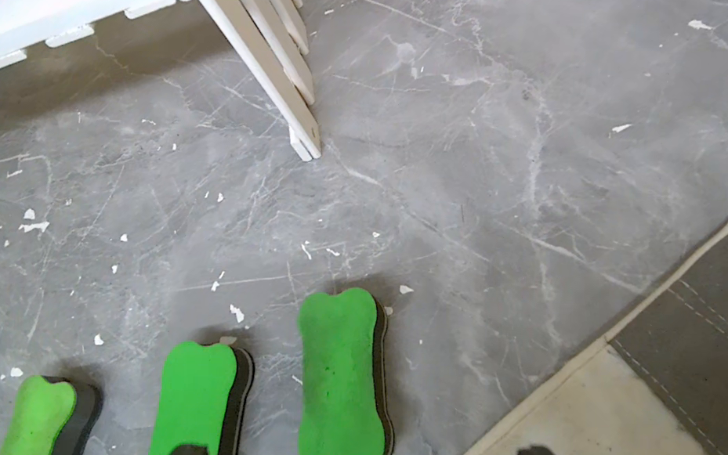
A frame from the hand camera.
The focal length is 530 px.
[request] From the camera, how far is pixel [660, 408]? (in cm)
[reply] Close to 22.0 cm.
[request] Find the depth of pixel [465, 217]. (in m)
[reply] 0.269 m, roughly.
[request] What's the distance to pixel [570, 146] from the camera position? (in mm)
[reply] 267 mm, roughly.
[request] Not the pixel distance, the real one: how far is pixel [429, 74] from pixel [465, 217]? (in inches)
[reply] Estimated: 3.3 in.
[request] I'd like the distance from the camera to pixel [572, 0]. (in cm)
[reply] It's roughly 29.3 cm from the lens.
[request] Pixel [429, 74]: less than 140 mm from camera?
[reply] No.
